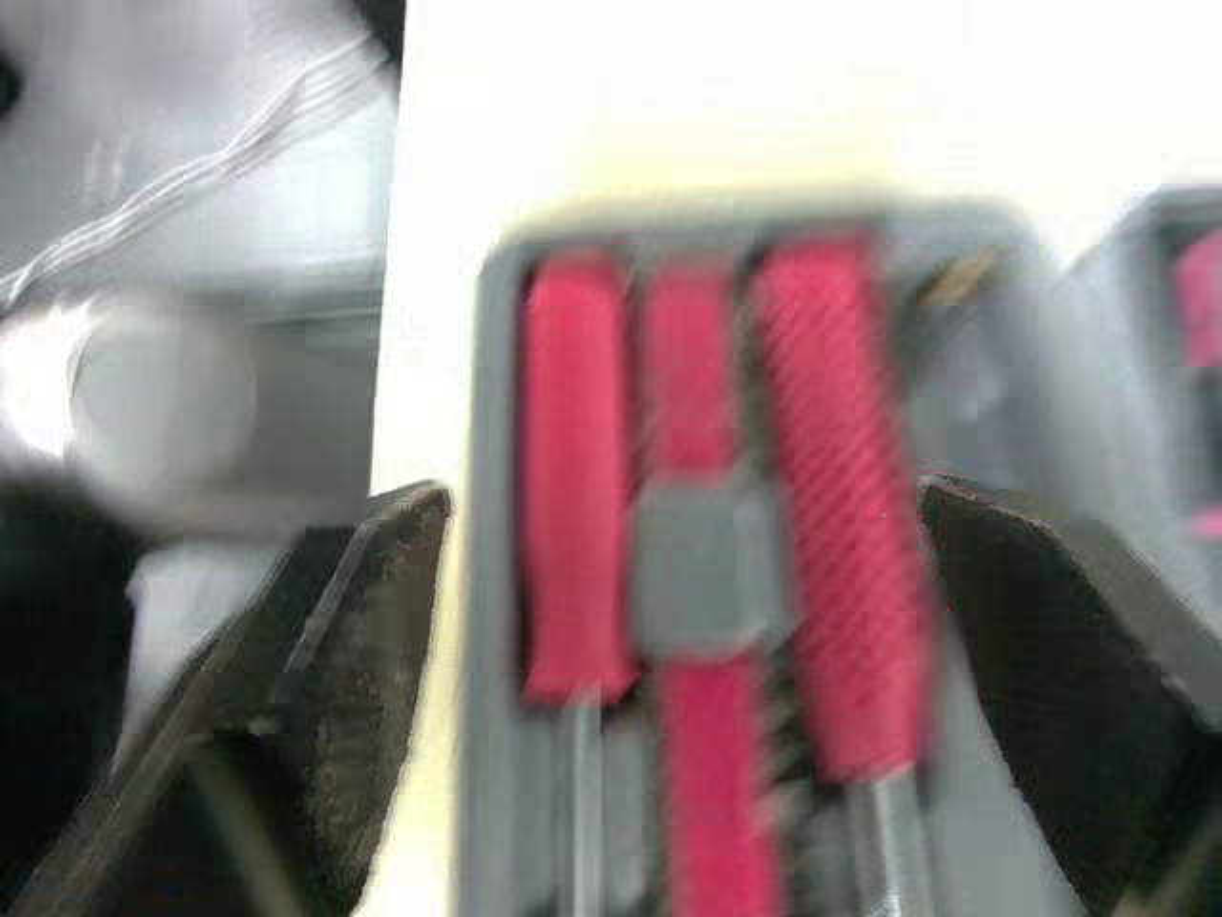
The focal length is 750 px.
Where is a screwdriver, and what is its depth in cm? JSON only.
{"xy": [575, 323], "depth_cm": 14.9}
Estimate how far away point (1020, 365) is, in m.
0.143
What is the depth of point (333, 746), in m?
0.062
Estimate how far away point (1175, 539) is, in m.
0.128
